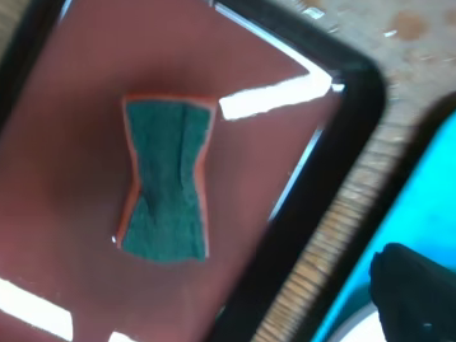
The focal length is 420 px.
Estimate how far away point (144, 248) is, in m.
0.23
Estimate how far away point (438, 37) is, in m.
0.26
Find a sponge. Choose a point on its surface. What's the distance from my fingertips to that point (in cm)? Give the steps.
Where the fingertips would meet: pixel (172, 262), depth ≈ 9.5 cm
Sponge: pixel (168, 181), depth ≈ 22.4 cm
Forward = object depth − fingertip depth = 22.4 − 9.5 = 12.9 cm
Right of the fingertips ≈ -0.3 cm
Down from the fingertips ≈ 0.2 cm
Straight-line distance = √(forward² + right² + down²) = √(12.9² + (-0.3)² + 0.2²) = 12.9 cm
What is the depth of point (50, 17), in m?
0.23
